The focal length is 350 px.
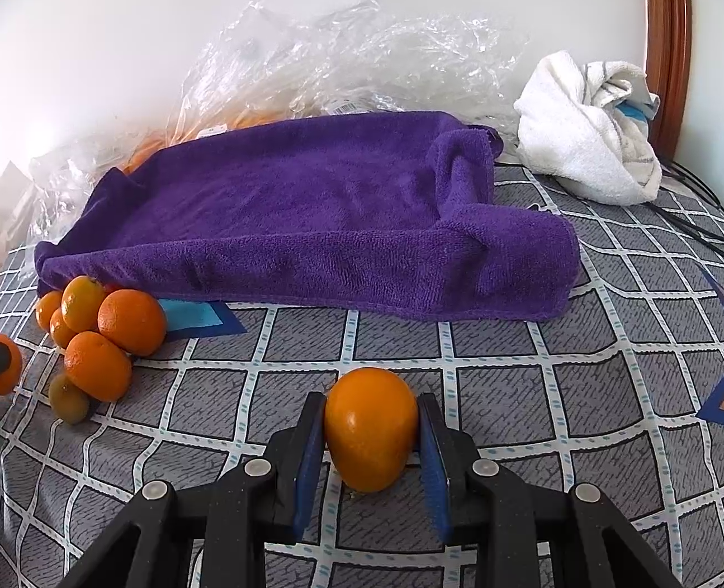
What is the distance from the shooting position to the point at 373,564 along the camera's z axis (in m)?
0.085

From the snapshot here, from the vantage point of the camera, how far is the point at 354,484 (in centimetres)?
9.8

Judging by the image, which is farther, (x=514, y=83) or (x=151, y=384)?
(x=514, y=83)

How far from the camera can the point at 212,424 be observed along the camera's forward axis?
0.428 ft

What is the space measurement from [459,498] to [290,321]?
0.399ft

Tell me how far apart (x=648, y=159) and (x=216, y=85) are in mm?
488

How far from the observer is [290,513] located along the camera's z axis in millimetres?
61

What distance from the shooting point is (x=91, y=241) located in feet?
0.802

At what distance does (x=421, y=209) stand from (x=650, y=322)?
153 millimetres

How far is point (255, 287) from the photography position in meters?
0.173

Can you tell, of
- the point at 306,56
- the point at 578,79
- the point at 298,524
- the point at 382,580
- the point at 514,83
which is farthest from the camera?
the point at 306,56

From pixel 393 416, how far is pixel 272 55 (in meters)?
0.440

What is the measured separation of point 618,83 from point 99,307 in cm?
43.4

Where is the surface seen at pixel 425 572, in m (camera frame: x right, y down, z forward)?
(0.019, 0.087, 0.081)

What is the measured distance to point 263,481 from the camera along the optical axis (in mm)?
68

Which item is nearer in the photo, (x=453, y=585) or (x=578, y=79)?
(x=453, y=585)

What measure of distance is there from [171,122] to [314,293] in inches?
15.85

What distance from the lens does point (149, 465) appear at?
4.54 inches

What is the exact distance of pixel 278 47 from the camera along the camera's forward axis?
13.49 inches

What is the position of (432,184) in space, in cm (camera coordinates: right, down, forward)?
(5.0, -7.9, 23.6)

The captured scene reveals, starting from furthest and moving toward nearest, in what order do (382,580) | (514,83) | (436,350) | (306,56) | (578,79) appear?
(306,56) → (514,83) → (578,79) → (436,350) → (382,580)

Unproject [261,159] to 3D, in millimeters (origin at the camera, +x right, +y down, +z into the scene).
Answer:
(-101, -136, 320)

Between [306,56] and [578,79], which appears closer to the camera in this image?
[578,79]
